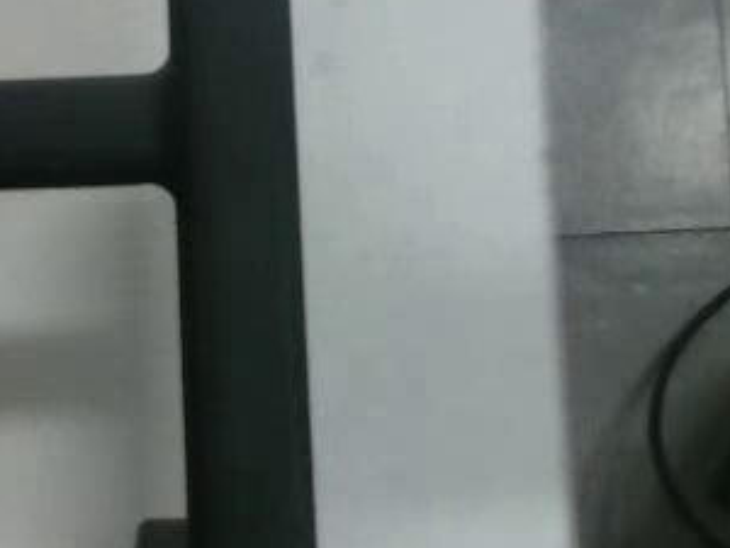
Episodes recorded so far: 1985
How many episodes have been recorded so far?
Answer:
1985 episodes
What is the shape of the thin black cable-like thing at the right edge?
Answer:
A curved arc
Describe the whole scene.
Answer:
A dark upright bar with a branch going off to the left stands out against a plain, pale surface. To the right is a grey floor with a dark line across it, and a black curved cable-like object is partly in view. The image is blurry and dimly lit.
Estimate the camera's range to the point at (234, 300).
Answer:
Approximately 13.7 cm
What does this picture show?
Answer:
It shows a blurry close view of a dark bar with a side branch against a pale surface, with a grey floor at the right.
